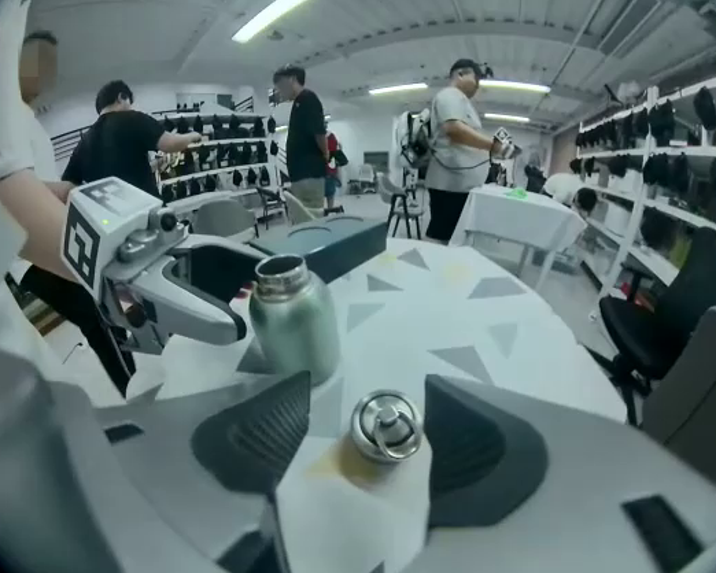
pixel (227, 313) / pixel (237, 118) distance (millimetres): 3666
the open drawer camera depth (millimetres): no open drawer visible
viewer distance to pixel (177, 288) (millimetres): 118
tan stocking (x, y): not in view
